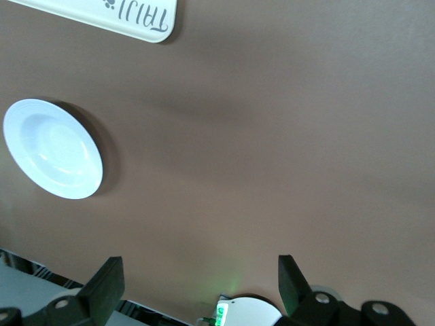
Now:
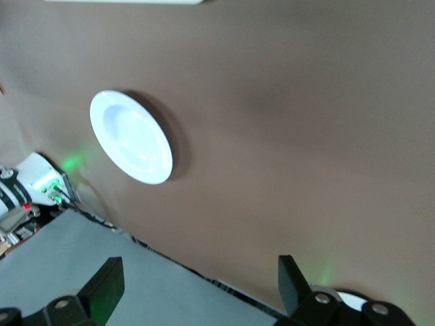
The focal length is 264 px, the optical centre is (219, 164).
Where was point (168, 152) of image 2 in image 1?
[98, 169]
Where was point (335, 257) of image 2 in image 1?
[244, 267]
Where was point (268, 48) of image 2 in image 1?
[210, 93]
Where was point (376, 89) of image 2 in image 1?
[284, 138]
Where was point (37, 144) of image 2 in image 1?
out of view
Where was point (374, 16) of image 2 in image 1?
[286, 89]
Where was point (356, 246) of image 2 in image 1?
[261, 257]
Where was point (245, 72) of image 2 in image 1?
[187, 108]
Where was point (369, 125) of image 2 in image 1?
[278, 163]
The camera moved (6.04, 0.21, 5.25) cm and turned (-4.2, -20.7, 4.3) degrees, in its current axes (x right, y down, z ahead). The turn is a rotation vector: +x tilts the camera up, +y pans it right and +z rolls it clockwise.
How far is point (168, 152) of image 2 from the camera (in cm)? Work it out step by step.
In image 1: (98, 169)
Lens distortion: small
Corrected for the turn = (98, 169) rotated by (4.2, 20.7, -4.3) degrees = (201, 155)
Parallax in x = 201 - 168 = 33 px
Pixels from centre = 201 - 219 = -18 px
Depth = (focal length × move right - pixels from centre × move ahead) / parallax = (264 × 6.04 - (-18) × 5.25) / 33 = (1594.56 - (-94.5)) / 33 = 1689.06 / 33 = 51.2 cm
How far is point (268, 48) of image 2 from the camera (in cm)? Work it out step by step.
In image 1: (210, 93)
Lens distortion: small
Corrected for the turn = (210, 93) rotated by (4.2, 20.7, -4.3) degrees = (303, 64)
Parallax in x = 303 - 268 = 35 px
Pixels from centre = 303 - 219 = 84 px
Depth = (focal length × move right - pixels from centre × move ahead) / parallax = (264 × 6.04 - 84 × 5.25) / 35 = (1594.56 - 441) / 35 = 1153.56 / 35 = 33.0 cm
